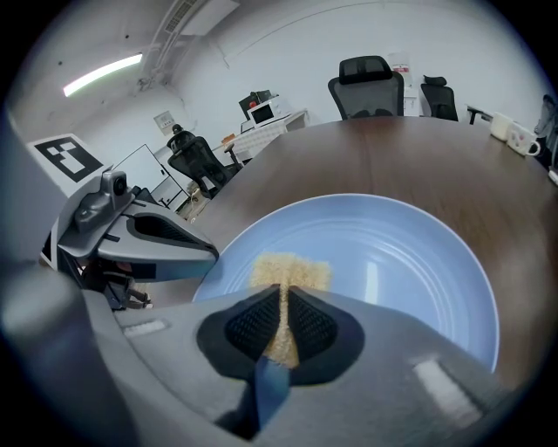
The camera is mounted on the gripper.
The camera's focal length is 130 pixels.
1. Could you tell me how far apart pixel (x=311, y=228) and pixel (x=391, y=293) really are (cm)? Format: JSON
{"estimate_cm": 10.3}
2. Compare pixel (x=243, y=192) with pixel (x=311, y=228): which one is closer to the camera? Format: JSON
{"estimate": "pixel (x=311, y=228)"}
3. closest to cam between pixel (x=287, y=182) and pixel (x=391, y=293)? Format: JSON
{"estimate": "pixel (x=391, y=293)"}
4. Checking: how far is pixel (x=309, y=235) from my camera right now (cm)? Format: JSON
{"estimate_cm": 14.9}
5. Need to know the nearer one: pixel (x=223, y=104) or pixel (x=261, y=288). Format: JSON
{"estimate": "pixel (x=261, y=288)"}
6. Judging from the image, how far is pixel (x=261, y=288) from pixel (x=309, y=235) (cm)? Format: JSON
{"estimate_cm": 7.9}
